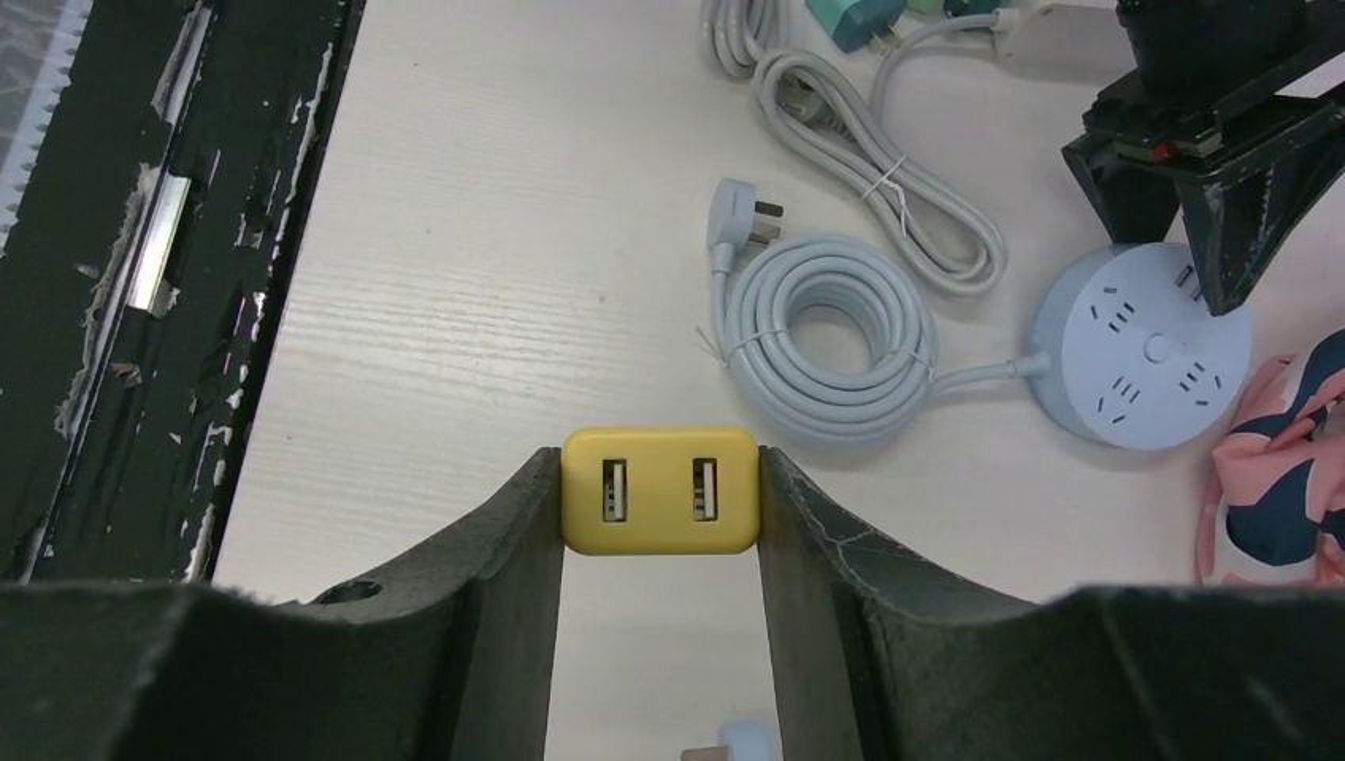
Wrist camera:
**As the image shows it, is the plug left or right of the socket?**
left

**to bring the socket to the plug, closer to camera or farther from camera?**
closer

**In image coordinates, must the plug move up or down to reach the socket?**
up

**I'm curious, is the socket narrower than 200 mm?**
yes

